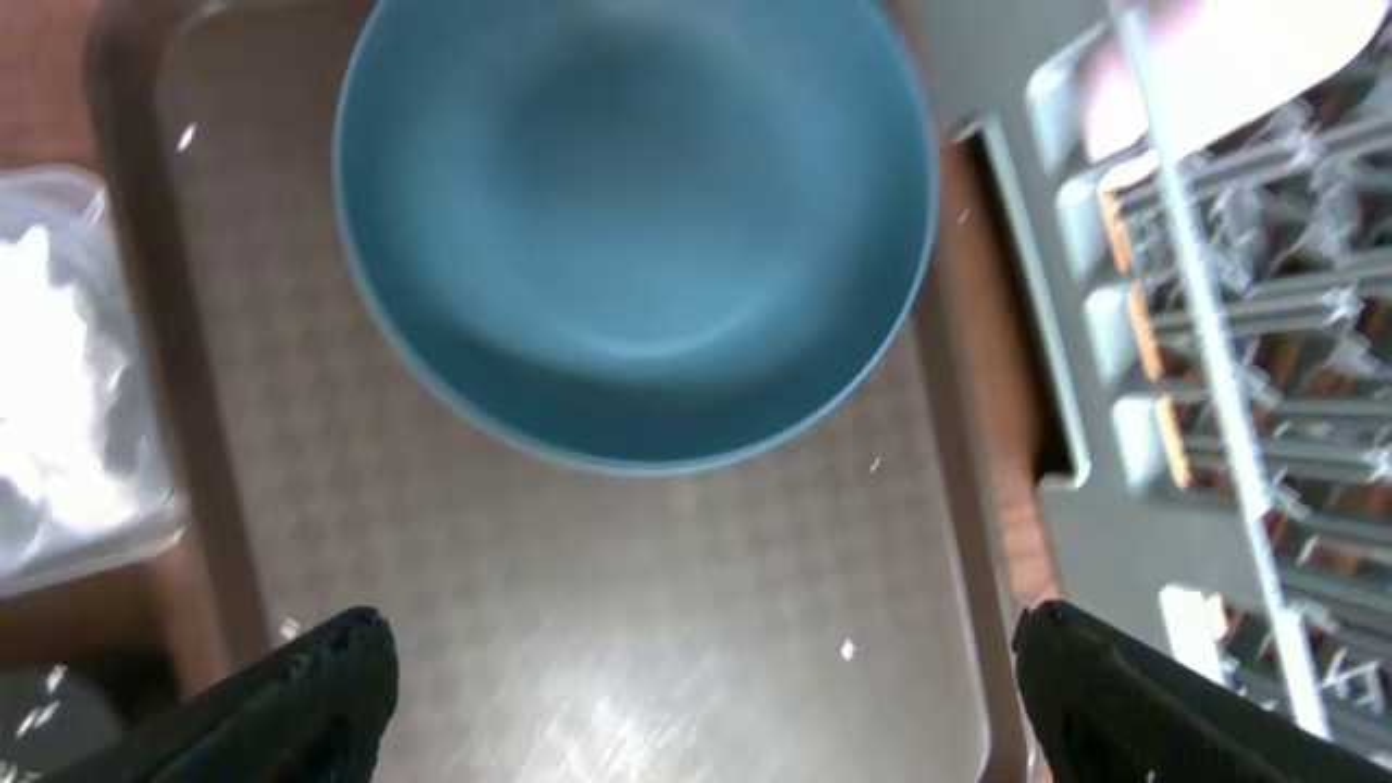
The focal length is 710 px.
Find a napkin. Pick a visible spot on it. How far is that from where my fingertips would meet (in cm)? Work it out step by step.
Where the fingertips would meet: at (694, 642), depth ≈ 9.5 cm
Napkin: at (53, 392), depth ≈ 22.6 cm
Ahead = object depth − fingertip depth = 22.6 − 9.5 = 13.1 cm
Right of the fingertips ≈ -20.9 cm
Down from the fingertips ≈ -3.4 cm
Straight-line distance = √(ahead² + right² + down²) = √(13.1² + (-20.9)² + (-3.4)²) = 24.9 cm
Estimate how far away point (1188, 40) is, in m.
0.213
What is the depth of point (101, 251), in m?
0.248
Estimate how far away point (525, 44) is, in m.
0.271
